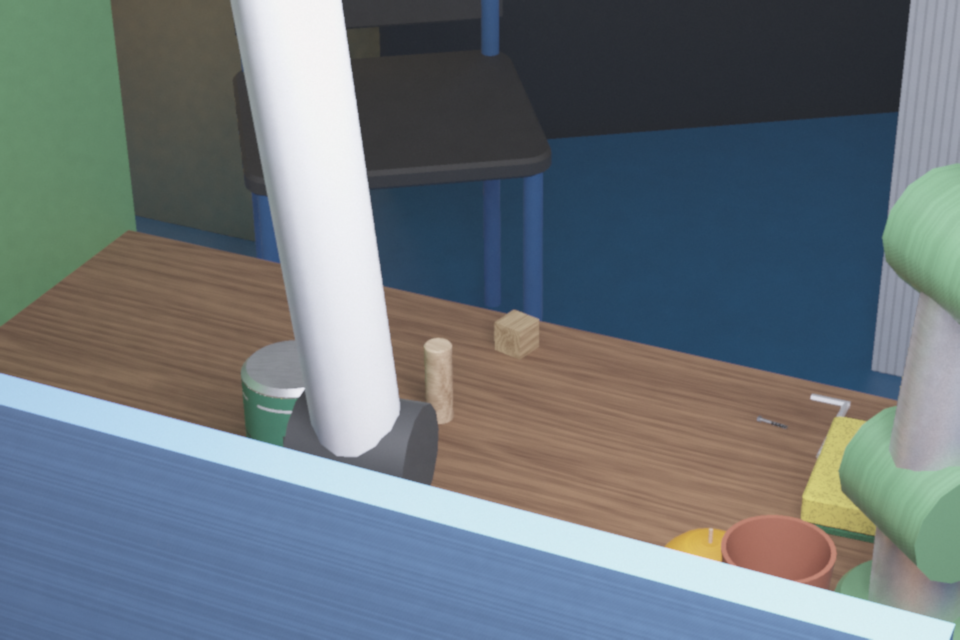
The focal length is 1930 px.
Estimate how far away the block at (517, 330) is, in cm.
163.6
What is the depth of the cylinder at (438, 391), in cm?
156.7
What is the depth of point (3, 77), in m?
1.57
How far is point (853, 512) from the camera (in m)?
1.35
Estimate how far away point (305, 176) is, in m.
0.96
